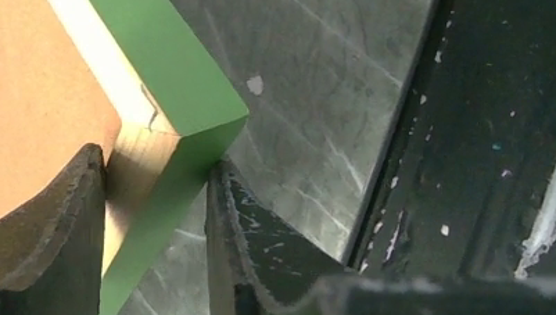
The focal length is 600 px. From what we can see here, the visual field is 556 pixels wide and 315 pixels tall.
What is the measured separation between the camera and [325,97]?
30.7 cm

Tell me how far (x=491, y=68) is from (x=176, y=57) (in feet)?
0.625

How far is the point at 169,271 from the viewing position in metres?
0.336

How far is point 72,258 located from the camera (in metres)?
0.085

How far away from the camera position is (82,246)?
92 mm

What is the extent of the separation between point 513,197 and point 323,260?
0.210m

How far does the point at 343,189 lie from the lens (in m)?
0.303

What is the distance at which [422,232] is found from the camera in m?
0.288

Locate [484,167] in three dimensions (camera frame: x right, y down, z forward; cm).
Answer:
(8.8, 0.3, 27.9)

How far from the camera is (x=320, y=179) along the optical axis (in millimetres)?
307

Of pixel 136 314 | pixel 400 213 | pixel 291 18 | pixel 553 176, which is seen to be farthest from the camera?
pixel 136 314

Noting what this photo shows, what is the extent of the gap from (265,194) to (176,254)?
0.062 metres

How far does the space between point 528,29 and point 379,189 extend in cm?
9.6

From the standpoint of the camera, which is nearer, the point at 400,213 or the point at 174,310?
the point at 400,213

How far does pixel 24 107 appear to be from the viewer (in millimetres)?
194

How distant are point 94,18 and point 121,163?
3.3 centimetres

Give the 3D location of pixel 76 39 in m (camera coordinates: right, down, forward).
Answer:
(-0.046, -0.027, 0.131)

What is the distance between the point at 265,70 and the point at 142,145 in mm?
198

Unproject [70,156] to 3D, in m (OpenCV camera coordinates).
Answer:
(-0.063, 0.000, 0.176)

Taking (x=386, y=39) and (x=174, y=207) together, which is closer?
(x=174, y=207)

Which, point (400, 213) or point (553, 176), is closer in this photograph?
point (553, 176)

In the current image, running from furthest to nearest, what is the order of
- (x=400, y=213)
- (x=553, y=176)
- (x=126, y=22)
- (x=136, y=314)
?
(x=136, y=314)
(x=400, y=213)
(x=553, y=176)
(x=126, y=22)

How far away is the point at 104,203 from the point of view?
0.115 m
